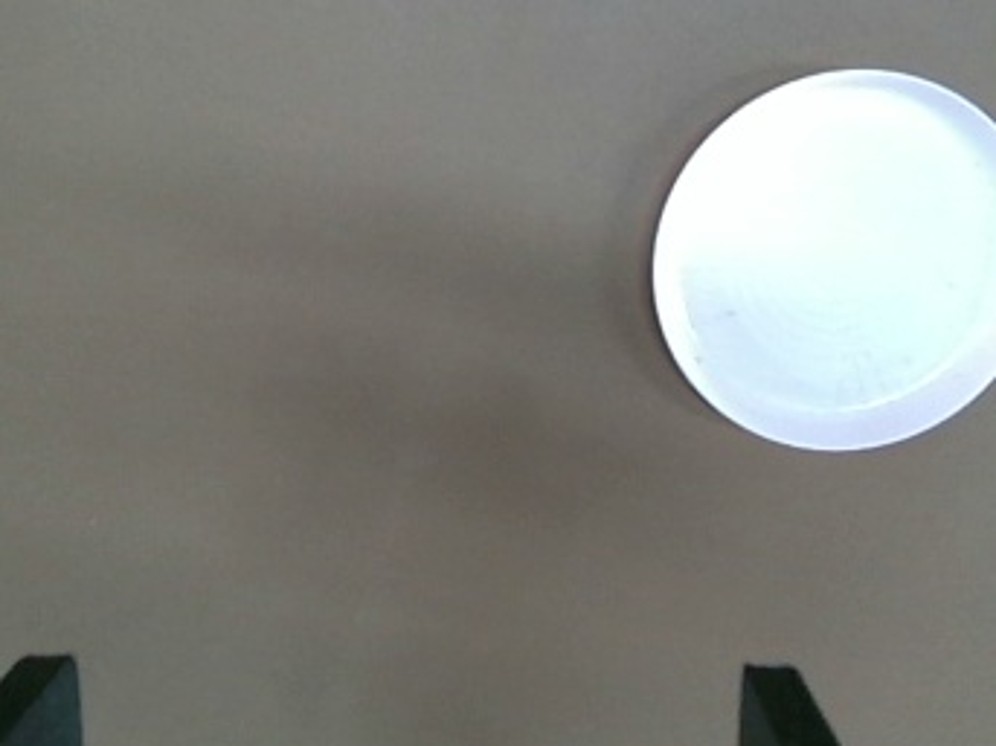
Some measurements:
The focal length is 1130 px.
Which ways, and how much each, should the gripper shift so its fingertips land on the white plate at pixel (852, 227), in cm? Right: 18.7 cm, up: 4.2 cm, forward: 38.6 cm.
